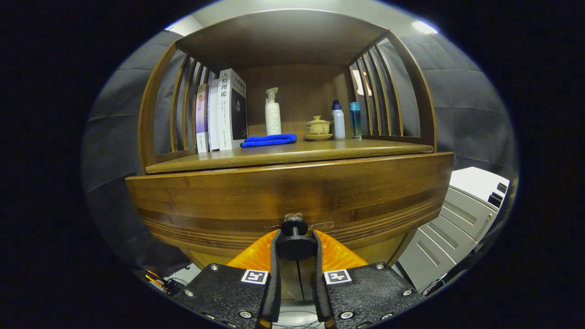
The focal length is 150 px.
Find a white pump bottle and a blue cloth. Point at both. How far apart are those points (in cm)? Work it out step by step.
White pump bottle: at (273, 113), depth ≈ 38.9 cm
Blue cloth: at (268, 140), depth ≈ 36.5 cm
Gap across the image ≈ 9.9 cm
Depth gap = 38.9 − 36.5 = 2.4 cm
Distance = √(gap across the image² + depth gap²) = √(9.9² + 2.4²) = 10.2 cm
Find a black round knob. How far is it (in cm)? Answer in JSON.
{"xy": [295, 240], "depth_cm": 11.7}
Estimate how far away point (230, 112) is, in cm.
32.5
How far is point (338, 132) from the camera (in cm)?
40.6
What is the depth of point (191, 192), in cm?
14.4
